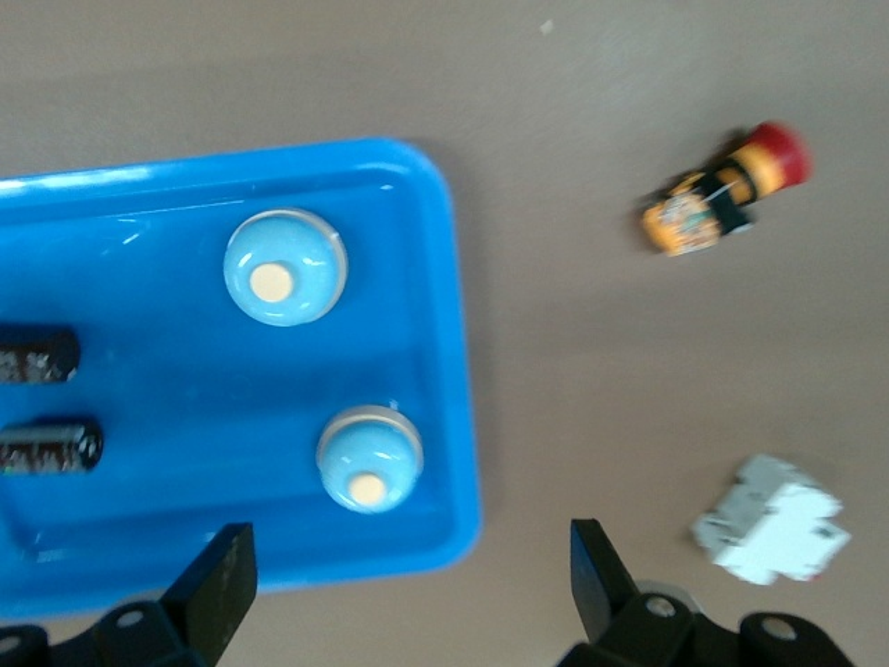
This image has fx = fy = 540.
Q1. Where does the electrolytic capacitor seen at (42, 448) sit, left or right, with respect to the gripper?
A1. Looks like left.

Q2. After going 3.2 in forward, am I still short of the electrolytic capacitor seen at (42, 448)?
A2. yep

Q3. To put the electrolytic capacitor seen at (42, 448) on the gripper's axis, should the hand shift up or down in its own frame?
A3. It's down.

